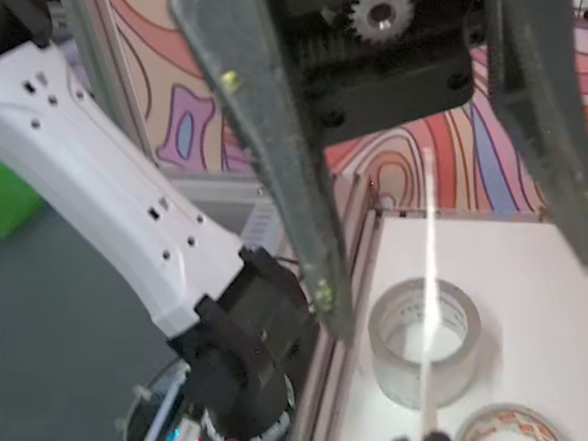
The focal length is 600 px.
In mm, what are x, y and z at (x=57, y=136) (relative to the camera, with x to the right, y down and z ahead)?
(-144, -53, 418)

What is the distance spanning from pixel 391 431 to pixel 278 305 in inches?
5.73

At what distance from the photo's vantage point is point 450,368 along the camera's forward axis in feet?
1.625

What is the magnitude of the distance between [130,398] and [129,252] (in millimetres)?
197

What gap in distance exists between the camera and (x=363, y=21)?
0.157 metres

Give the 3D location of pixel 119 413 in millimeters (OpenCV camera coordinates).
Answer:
(-137, 148, 580)

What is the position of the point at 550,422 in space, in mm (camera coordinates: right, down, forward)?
(204, 149, 462)

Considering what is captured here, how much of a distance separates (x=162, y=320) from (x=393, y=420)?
20.6 centimetres

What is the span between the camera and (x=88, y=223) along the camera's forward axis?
437 mm

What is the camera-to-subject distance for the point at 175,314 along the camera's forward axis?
44.5 cm

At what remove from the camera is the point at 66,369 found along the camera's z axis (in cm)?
62.6

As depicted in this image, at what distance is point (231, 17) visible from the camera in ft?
0.455

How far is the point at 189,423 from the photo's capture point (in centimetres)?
54.1

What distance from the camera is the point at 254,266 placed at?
1.525 ft

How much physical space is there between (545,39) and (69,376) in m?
0.575

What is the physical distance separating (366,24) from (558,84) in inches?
2.22

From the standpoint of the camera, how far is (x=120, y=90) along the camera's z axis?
0.769m

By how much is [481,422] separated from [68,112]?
14.61 inches
